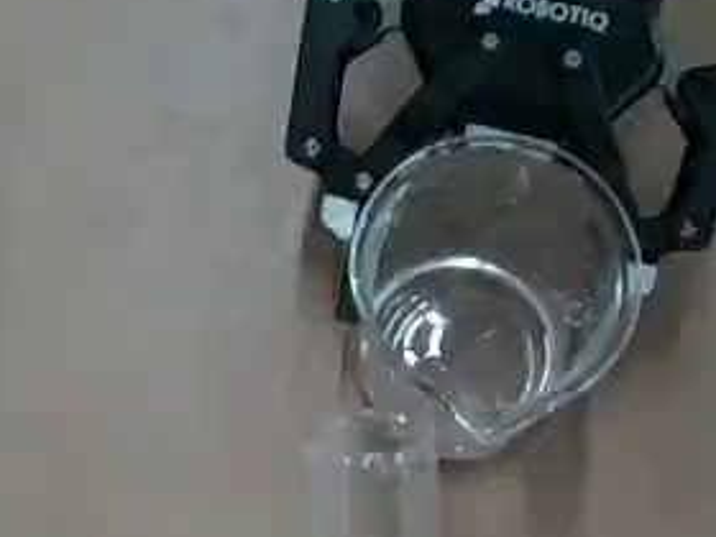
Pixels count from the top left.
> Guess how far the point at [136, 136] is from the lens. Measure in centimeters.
36.9 cm
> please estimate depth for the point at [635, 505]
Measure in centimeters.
33.7 cm
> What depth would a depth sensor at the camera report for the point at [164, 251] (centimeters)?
35.6 cm
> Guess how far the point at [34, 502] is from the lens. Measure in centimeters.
32.5 cm
